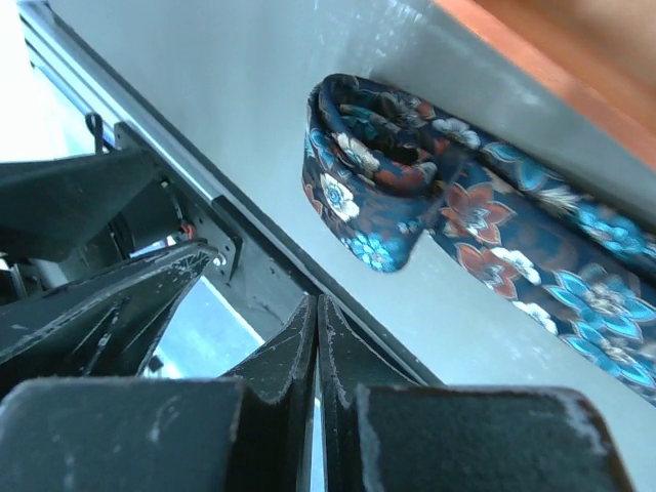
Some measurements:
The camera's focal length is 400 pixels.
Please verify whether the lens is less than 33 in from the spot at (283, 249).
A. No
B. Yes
B.
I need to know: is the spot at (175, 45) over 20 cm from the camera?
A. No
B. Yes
B.
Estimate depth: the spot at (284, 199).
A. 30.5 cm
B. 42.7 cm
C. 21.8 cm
A.
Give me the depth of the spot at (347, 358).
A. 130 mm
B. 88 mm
B.
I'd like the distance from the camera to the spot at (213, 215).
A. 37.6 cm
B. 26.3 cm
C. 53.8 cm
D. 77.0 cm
A.
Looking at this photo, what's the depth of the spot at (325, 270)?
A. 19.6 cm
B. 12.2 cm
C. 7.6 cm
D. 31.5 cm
D.
